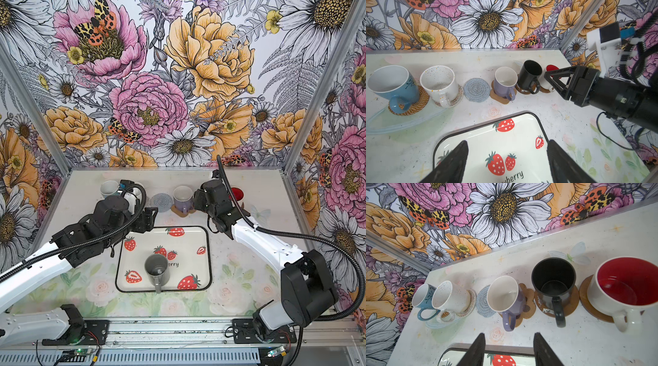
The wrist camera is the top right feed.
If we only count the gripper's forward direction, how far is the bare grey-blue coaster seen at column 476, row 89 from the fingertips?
around 31.5 cm
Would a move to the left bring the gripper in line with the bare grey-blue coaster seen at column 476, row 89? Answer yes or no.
yes
